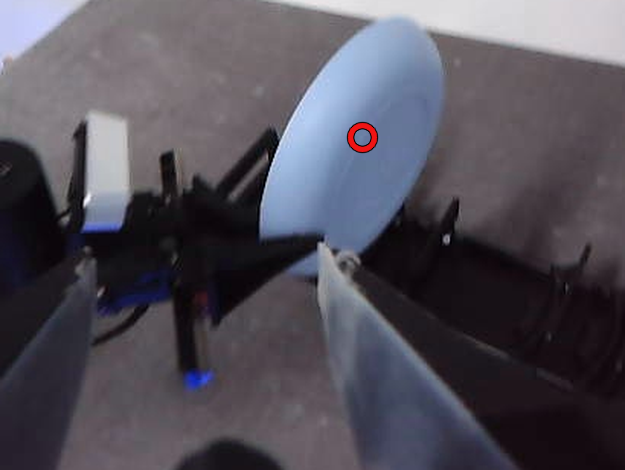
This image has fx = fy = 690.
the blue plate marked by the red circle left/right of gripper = Right
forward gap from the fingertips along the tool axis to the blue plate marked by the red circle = 28.3 cm
